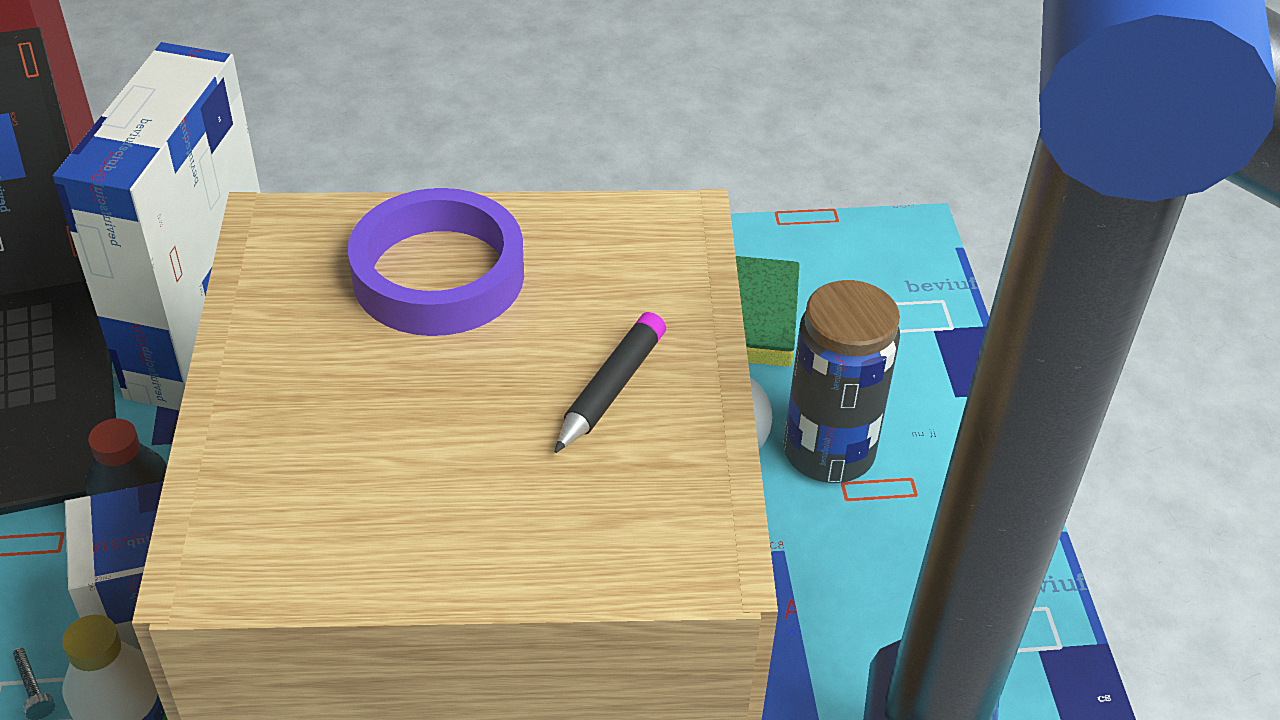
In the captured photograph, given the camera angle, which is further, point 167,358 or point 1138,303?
point 167,358

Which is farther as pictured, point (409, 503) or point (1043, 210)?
point (409, 503)

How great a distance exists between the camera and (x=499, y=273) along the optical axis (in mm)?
852

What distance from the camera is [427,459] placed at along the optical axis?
0.790m

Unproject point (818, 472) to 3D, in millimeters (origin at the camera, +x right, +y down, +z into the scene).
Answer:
(135, 85, 1168)

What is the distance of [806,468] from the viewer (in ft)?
3.846

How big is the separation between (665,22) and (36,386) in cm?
164.7

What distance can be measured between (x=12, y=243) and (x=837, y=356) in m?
0.684

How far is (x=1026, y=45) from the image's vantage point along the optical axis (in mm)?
2637

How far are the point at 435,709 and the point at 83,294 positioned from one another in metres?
0.668

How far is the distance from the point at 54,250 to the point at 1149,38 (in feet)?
3.293

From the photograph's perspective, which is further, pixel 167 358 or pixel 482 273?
pixel 167 358

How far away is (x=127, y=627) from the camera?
948 mm

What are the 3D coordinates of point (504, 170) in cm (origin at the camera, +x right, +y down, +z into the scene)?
(-20.7, -29.0, 237.4)

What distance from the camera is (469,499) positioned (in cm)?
77.2

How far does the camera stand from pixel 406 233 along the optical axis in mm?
903

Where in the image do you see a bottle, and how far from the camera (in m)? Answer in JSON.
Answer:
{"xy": [107, 675], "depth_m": 0.895}

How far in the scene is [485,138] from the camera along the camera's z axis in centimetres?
242.7
